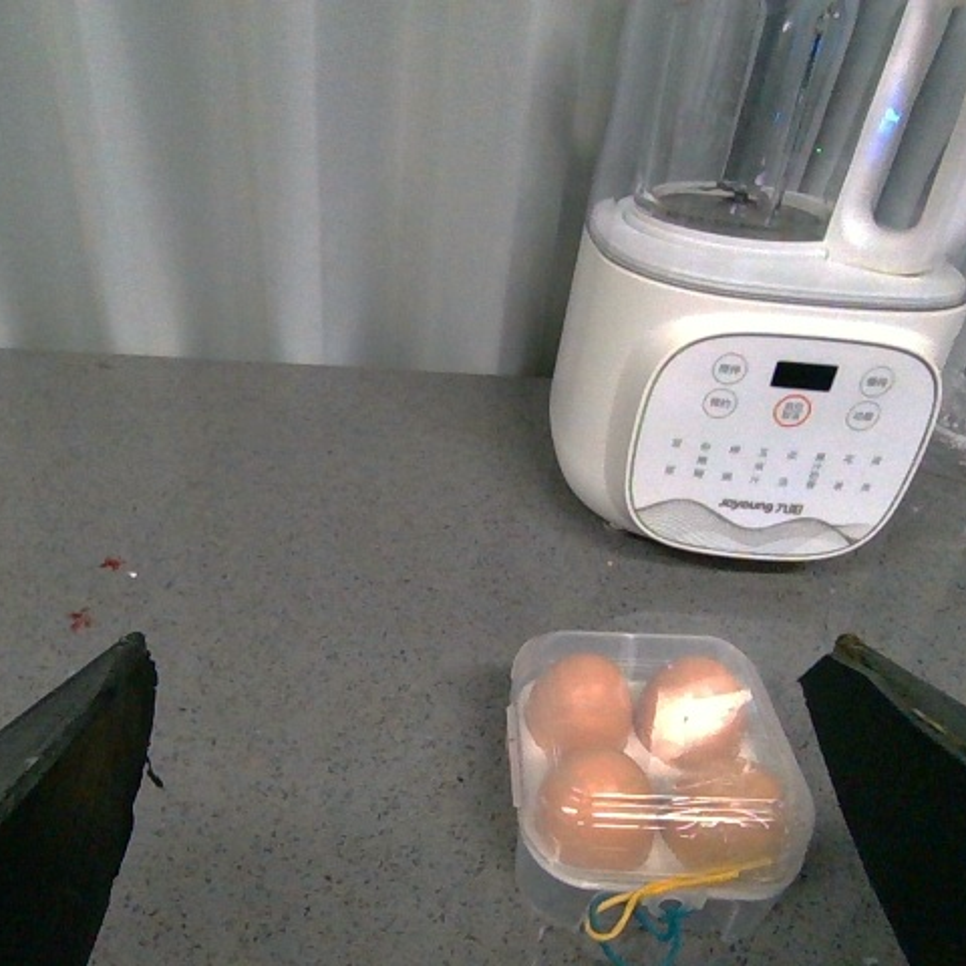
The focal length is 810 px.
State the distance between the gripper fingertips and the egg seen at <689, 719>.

~24.2 cm

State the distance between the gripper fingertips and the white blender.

~35.2 cm

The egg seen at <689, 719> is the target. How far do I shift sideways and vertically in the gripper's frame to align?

right: 10.0 cm, down: 16.2 cm

